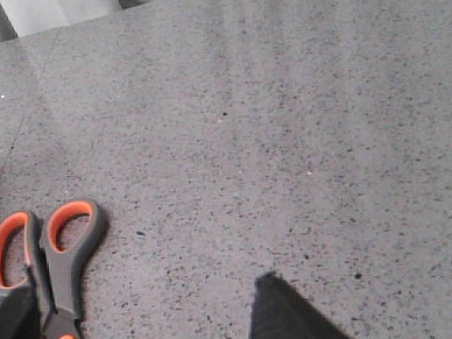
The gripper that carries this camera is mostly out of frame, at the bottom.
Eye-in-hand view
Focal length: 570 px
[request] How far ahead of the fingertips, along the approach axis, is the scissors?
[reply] That'd be 19.0 cm.
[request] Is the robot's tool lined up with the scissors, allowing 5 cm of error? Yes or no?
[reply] no
